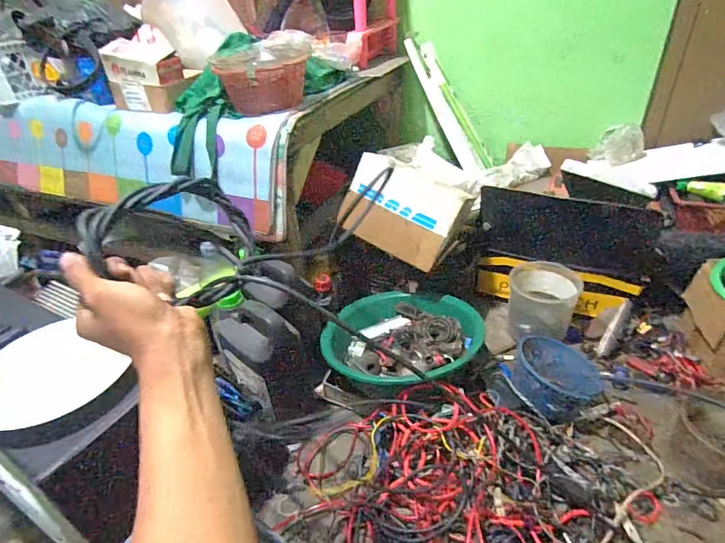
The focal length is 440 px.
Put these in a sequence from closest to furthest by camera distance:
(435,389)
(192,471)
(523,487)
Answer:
(192,471)
(523,487)
(435,389)

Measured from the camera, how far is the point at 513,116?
4.291ft

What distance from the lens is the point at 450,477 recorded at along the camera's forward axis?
798mm

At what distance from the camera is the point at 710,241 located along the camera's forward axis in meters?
1.065

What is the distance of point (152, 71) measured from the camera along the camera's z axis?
36.10 inches

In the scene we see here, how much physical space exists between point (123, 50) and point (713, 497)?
1438mm

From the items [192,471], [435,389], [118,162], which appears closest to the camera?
[192,471]

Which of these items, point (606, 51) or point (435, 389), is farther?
point (606, 51)

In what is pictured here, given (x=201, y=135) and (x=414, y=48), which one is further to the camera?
(x=414, y=48)

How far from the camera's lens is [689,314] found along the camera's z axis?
3.403ft

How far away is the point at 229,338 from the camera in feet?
2.733

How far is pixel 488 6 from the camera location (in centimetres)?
117.5

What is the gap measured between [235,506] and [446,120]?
1.172 metres

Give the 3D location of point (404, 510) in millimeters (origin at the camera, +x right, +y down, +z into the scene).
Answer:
(75, 423, 783)

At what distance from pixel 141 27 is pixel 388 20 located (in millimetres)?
598

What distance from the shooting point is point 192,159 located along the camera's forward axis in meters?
0.906

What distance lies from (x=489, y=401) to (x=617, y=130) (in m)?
0.772

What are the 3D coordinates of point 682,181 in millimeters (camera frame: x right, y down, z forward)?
(757, -213, 1044)

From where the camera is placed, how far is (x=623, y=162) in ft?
3.740

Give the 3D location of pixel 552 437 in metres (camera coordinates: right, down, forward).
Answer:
(0.376, 0.329, 0.873)

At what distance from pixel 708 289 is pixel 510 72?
750mm

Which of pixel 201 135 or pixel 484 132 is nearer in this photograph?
pixel 201 135

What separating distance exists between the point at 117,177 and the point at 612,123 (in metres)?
1.266
